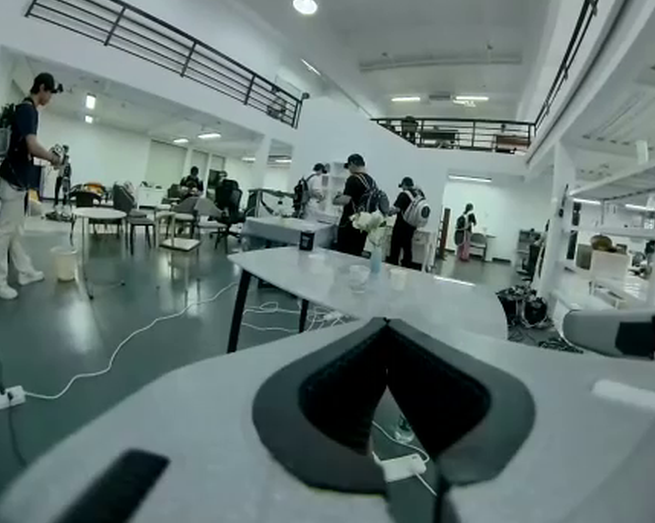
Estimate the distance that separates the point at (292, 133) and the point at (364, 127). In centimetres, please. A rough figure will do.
about 204 centimetres

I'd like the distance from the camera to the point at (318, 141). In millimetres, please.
about 4958 millimetres

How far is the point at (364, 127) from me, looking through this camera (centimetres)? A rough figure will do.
about 435 centimetres

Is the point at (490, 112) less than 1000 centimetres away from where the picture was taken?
yes

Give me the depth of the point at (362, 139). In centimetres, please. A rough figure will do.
about 439 centimetres

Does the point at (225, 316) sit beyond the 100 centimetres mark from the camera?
yes

